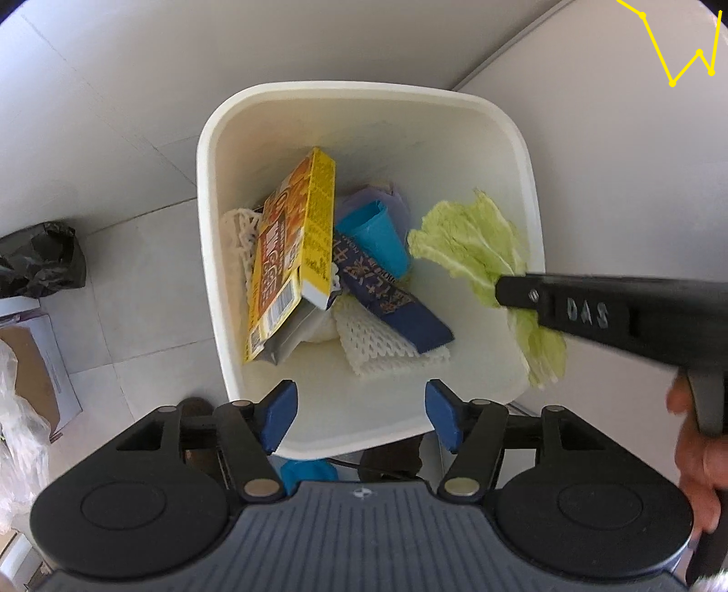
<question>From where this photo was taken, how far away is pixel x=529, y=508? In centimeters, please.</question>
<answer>4.8 centimeters</answer>
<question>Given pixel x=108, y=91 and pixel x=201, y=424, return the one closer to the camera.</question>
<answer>pixel x=201, y=424</answer>
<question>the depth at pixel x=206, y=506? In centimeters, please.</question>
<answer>5.0 centimeters</answer>
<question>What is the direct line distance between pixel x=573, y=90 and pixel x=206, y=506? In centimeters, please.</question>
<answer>18.9 centimeters</answer>
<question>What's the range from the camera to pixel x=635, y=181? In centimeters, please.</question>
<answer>9.3 centimeters</answer>
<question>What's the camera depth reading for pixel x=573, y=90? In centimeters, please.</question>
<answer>10.4 centimeters</answer>
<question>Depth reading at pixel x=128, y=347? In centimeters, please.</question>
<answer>47.2 centimeters</answer>
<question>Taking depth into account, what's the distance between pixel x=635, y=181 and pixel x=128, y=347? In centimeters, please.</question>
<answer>64.1 centimeters</answer>
